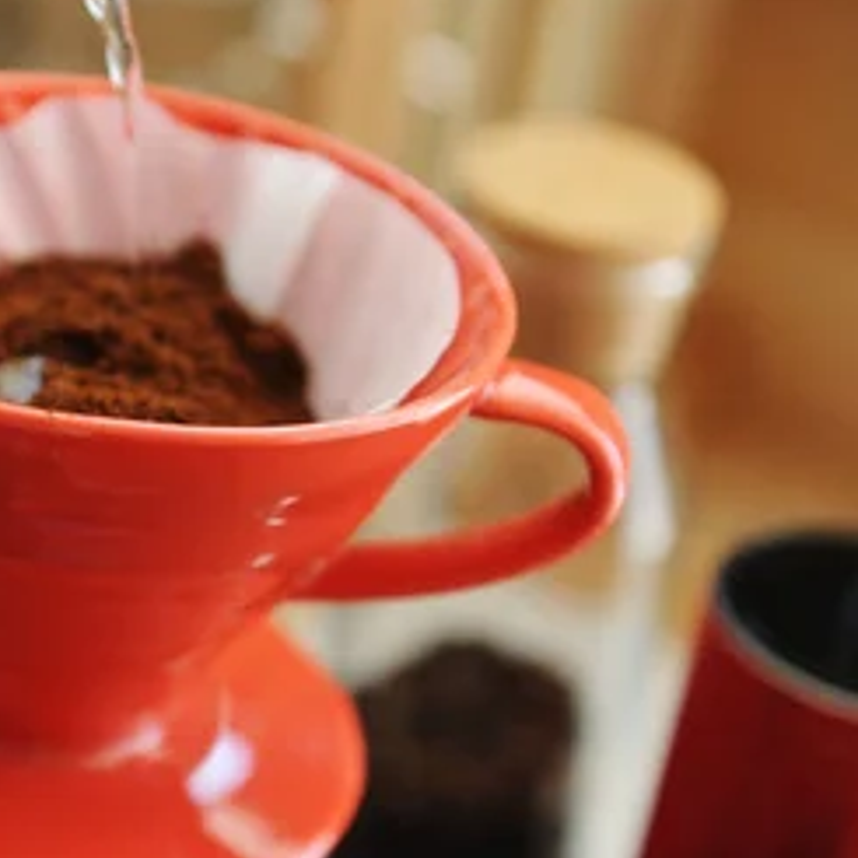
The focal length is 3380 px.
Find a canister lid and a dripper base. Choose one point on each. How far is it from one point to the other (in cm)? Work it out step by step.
Canister lid: pixel (593, 236), depth ≈ 64.7 cm
Dripper base: pixel (33, 807), depth ≈ 52.2 cm
Difference across the image ≈ 14.1 cm
Depth difference = 64.7 - 52.2 = 12.5 cm
Straight-line distance = √(difference across the image² + depth difference²) = √(14.1² + 12.5²) = 18.8 cm
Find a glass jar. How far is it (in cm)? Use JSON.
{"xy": [569, 635], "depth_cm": 74.2}
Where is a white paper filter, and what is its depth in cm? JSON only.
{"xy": [92, 208], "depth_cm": 53.5}
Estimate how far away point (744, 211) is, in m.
0.92
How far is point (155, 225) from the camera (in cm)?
53.6
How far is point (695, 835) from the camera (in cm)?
62.7
